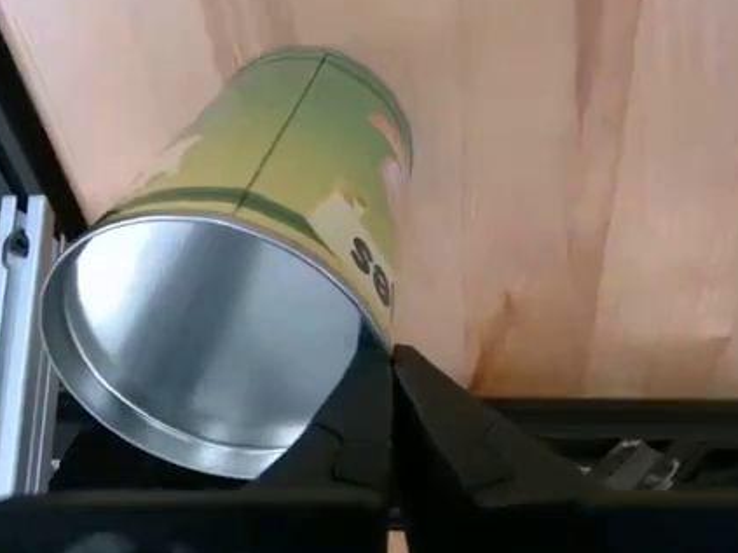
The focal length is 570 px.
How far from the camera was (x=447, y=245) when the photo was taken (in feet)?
0.65

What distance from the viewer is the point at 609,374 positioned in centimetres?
22.2

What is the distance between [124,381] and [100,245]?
3.0 centimetres

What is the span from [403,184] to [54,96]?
0.12 m

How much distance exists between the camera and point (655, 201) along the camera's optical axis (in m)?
0.18

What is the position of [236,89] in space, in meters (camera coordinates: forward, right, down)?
(0.141, -0.034, -0.047)

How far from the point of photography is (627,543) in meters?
0.04

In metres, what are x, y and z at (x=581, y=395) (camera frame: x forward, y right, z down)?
(0.230, 0.085, 0.048)

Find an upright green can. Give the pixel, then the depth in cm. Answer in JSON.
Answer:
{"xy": [238, 292], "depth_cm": 11.6}

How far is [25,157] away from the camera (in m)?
0.19

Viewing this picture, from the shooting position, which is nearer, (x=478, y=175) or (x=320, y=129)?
(x=320, y=129)

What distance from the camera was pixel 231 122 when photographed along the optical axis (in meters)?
0.12

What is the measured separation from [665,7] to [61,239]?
0.684 ft

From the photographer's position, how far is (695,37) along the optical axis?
0.497 feet

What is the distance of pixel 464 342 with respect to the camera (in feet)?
0.72

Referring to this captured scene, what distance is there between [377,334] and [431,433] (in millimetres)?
25

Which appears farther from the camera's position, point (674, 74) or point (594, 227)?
point (594, 227)
